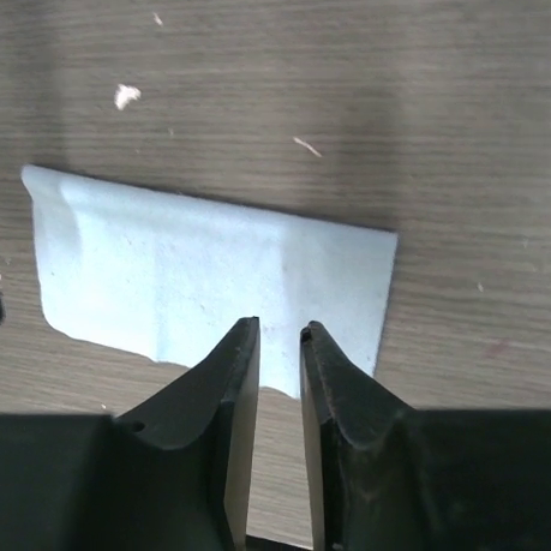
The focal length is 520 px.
From the fingertips, the distance to the white cloth at (x=163, y=263) comes to 6.5 centimeters.
